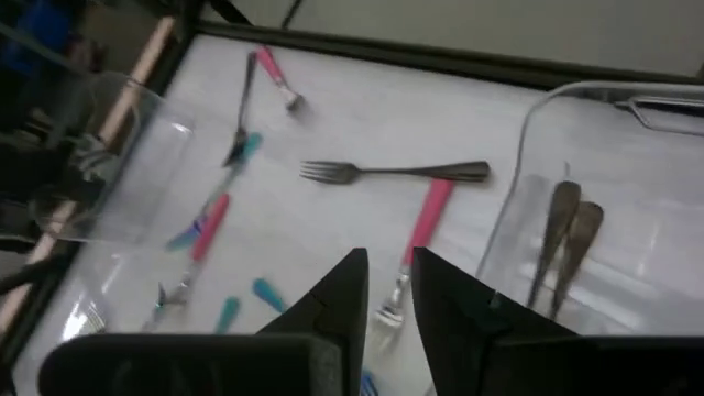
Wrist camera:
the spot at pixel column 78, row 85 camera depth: 268.0 cm.
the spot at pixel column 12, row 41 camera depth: 255.2 cm.
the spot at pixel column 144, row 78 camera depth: 70.6 cm.
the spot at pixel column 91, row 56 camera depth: 315.8 cm.
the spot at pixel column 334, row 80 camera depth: 45.4 cm.
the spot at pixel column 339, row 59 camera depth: 46.1 cm.
